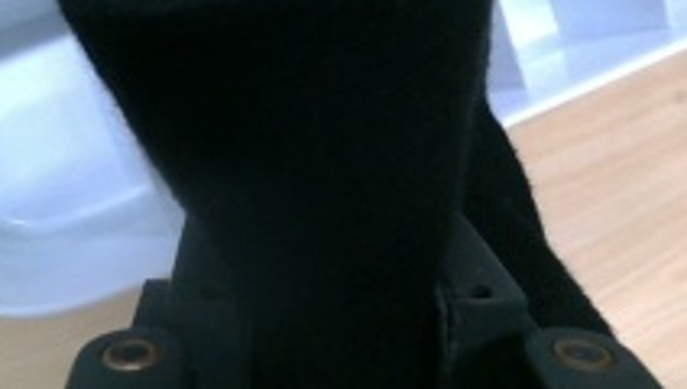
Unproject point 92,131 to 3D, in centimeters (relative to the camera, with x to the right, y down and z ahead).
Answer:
(-8.6, -2.2, 23.1)

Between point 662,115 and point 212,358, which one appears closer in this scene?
point 212,358

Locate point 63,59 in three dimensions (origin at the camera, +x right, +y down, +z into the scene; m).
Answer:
(-0.094, -0.045, 0.225)

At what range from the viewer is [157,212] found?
0.24m

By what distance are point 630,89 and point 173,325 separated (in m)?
0.29

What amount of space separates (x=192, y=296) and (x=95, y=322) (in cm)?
17.5

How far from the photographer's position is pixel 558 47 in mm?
288

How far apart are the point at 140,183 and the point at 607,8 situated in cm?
18.3

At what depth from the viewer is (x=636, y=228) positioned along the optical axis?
0.34 m

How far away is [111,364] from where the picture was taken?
0.07 metres

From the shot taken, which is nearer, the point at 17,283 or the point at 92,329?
the point at 17,283

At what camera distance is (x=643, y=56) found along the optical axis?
0.22m

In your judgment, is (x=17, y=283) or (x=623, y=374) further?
(x=17, y=283)

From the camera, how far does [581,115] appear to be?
316 millimetres

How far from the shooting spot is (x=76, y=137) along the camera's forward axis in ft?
0.75

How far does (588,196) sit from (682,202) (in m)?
0.05

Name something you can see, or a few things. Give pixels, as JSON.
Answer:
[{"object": "sock", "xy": [325, 134]}]

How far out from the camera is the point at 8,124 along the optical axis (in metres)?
0.22
